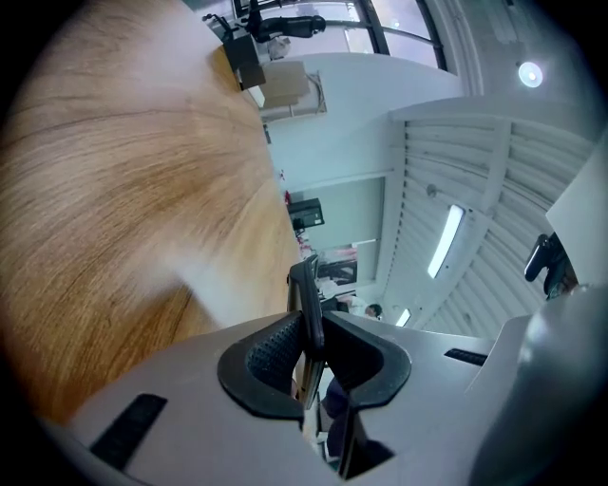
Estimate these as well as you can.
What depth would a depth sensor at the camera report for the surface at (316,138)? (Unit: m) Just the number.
2.12

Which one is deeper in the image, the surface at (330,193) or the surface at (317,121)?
surface at (330,193)

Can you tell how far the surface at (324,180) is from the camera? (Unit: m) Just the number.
2.58

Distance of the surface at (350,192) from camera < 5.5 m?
yes

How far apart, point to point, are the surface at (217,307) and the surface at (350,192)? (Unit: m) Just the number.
3.04

